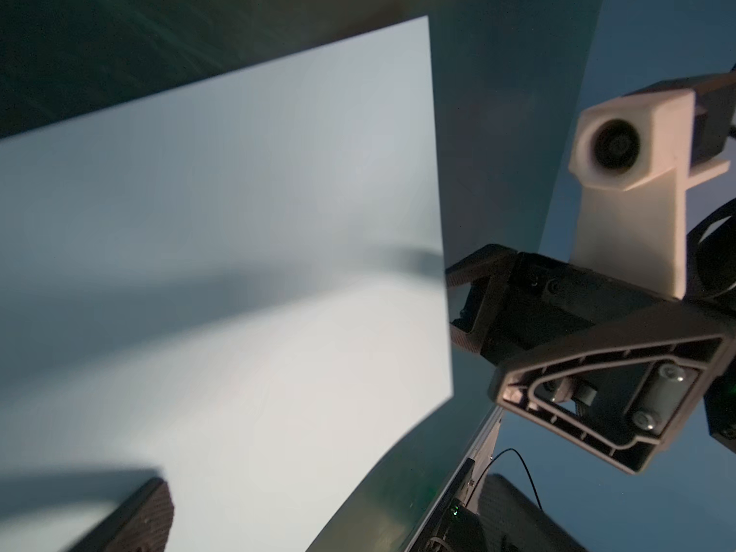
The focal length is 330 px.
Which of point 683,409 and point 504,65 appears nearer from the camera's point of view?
point 683,409

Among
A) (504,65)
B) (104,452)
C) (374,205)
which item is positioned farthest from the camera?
(504,65)

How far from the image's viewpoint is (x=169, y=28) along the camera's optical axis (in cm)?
6.5

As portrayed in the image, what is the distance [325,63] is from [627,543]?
0.786 meters

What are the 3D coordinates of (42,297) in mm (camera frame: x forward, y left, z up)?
(57, 64, -4)

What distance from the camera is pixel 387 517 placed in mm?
247

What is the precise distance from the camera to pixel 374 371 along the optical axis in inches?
6.21

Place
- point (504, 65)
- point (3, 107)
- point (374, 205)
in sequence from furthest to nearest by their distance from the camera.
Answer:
point (504, 65) > point (374, 205) > point (3, 107)

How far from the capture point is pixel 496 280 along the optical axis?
197 mm

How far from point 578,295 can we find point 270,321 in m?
0.155

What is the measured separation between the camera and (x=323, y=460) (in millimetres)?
145

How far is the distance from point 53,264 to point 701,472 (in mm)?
723

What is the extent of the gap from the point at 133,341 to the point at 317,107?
3.05 inches

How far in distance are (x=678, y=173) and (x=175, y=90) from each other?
0.176 meters

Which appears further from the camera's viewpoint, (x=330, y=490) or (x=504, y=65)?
(x=504, y=65)

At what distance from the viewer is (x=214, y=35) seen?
7.2cm

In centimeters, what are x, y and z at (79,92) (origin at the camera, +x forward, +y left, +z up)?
(5.5, 5.4, 3.2)

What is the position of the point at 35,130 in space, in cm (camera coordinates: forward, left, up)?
(5.1, 5.9, 2.4)

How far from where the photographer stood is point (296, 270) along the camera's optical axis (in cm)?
10.6

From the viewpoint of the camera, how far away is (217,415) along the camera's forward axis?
9.8cm

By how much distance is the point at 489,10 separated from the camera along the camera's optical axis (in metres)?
0.177

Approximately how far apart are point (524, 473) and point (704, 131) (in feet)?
2.136

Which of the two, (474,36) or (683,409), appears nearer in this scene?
(683,409)
